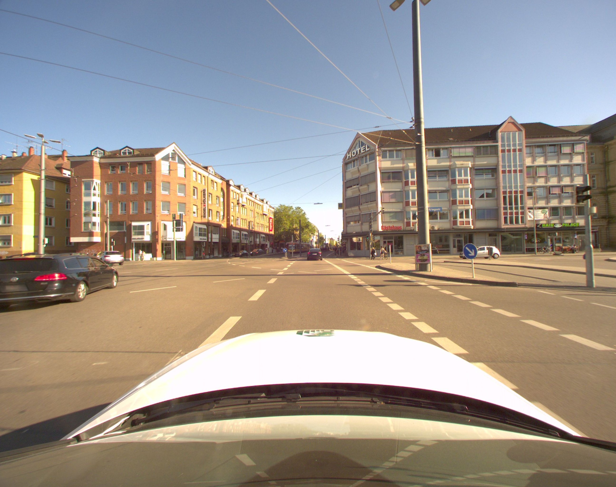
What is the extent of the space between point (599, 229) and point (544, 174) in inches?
492

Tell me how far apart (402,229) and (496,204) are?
572 inches

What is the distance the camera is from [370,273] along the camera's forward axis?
12.0m

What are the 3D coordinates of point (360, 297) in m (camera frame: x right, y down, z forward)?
(1.37, 1.54, 6.52)

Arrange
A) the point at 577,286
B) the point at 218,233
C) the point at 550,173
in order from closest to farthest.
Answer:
the point at 577,286, the point at 550,173, the point at 218,233

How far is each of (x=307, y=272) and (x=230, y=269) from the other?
743 centimetres

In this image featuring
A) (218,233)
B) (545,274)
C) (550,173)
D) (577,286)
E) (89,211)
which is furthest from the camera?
(218,233)

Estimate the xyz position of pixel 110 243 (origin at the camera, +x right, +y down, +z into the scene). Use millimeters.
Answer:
(-32934, 213, 37660)

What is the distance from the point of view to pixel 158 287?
9409mm

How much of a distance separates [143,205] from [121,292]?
36476 millimetres

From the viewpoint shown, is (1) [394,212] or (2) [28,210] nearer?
(1) [394,212]

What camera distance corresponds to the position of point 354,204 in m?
37.6

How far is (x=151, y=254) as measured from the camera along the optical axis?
148ft

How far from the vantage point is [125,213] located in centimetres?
3771

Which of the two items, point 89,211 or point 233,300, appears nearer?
point 233,300

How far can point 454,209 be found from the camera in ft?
110

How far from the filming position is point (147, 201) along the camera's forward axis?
37526mm

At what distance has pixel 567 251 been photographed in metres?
32.3

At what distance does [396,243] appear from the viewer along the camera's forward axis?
41.3 m

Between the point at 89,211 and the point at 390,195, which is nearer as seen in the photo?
the point at 390,195

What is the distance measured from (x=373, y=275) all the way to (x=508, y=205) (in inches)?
1333

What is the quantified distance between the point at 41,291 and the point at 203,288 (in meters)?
4.07

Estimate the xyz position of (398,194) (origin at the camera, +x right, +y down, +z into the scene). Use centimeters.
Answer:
(1270, -692, 3408)
